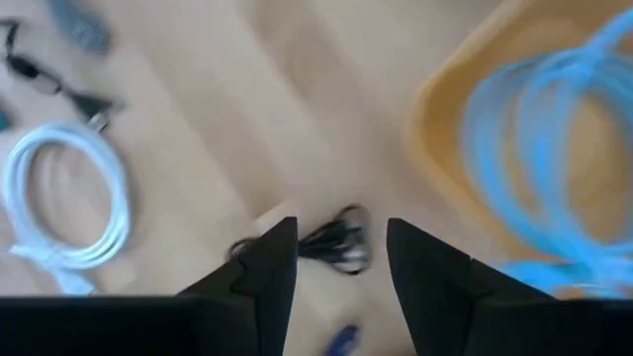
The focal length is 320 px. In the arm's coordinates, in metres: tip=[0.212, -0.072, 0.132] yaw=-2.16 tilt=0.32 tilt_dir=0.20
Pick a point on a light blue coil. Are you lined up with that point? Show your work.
Light blue coil: at (581, 70)
Where the gripper would land: (372, 175)
Gap right in the picture ≈ 0.135 m
Gap up in the picture ≈ 0.073 m
Picture right, in the arm's axes = (cos(yaw), sin(yaw)) = (cos(-2.16), sin(-2.16)) = (-0.556, -0.831)
Picture up, in the arm's axes = (-sin(yaw), cos(yaw)) = (0.831, -0.556)
Move = gap right * picture right + gap up * picture up = 0.135 * (-0.556, -0.831) + 0.073 * (0.831, -0.556) = (-0.014, -0.153) m
Target = tip + move = (0.212, -0.072) + (-0.014, -0.153) = (0.198, -0.225) m
Length of the move = sqrt((-0.014)^2 + (-0.153)^2) = 0.154 m
Lined up (within 0.02 m)? 0.154 >= 0.02, so no
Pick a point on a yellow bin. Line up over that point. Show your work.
Yellow bin: at (530, 28)
Where the gripper would land: (372, 175)
Gap right in the picture ≈ 0.103 m
Gap up in the picture ≈ 0.103 m
Picture right, in the arm's axes = (cos(yaw), sin(yaw)) = (cos(-2.16), sin(-2.16)) = (-0.556, -0.831)
Picture up, in the arm's axes = (-sin(yaw), cos(yaw)) = (0.831, -0.556)
Move = gap right * picture right + gap up * picture up = 0.103 * (-0.556, -0.831) + 0.103 * (0.831, -0.556) = (0.028, -0.143) m
Target = tip + move = (0.212, -0.072) + (0.028, -0.143) = (0.240, -0.215) m
Length of the move = sqrt(0.028^2 + (-0.143)^2) = 0.146 m
Already lined up (within 0.02 m)? 0.146 >= 0.02, so no
